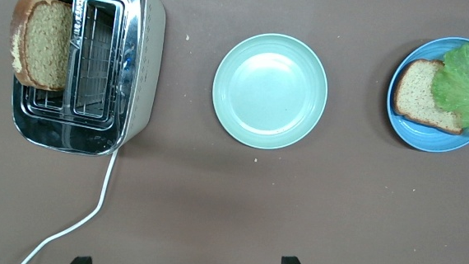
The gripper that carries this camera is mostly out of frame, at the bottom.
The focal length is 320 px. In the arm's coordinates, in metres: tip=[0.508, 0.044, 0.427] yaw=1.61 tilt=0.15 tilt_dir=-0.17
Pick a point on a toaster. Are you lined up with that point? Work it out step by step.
Toaster: pixel (141, 49)
Where the gripper would land: (210, 120)
Error right in the image: about -0.080 m
Error up in the image: about 0.121 m
Image right, in the arm's axes = (cos(yaw), sin(yaw)) = (cos(1.61), sin(1.61)) = (-0.039, 0.999)
Image up, in the arm's axes = (-sin(yaw), cos(yaw)) = (-0.999, -0.039)
Move = error right * image right + error up * image up = -0.080 * (-0.039, 0.999) + 0.121 * (-0.999, -0.039) = (-0.118, -0.085) m
New position = tip + move = (0.508, 0.044) + (-0.118, -0.085) = (0.390, -0.041) m
Distance to move = sqrt((-0.118)^2 + (-0.085)^2) = 0.145 m
Lined up (within 0.02 m)? 0.145 >= 0.02, so no
